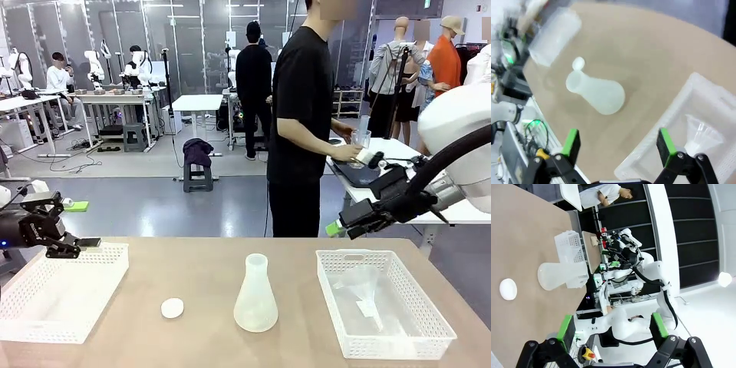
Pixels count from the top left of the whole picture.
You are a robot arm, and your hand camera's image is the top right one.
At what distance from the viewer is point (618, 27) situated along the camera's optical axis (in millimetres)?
490

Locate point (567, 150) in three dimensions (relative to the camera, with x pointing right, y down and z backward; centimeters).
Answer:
(-3.8, 4.6, -10.2)

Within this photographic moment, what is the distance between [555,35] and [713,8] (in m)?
1.621

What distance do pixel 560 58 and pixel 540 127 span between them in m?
0.435

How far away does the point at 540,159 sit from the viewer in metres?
0.087

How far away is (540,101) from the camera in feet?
1.919

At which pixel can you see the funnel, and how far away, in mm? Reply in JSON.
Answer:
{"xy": [703, 136], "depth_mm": 287}

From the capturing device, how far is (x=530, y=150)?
710mm

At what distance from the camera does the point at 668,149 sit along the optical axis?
0.097 meters

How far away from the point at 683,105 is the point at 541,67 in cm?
67.5

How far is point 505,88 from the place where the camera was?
1846 mm

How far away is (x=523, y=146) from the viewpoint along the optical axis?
2.419 ft

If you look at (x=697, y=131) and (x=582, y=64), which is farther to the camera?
(x=582, y=64)

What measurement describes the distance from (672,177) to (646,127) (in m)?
0.295

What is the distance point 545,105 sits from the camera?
557mm

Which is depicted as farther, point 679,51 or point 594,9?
point 594,9

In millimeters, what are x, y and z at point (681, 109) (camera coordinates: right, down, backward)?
(172, 39, -330)

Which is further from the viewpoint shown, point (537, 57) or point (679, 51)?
point (537, 57)

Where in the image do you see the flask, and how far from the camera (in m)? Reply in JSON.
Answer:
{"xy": [598, 94], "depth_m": 0.317}
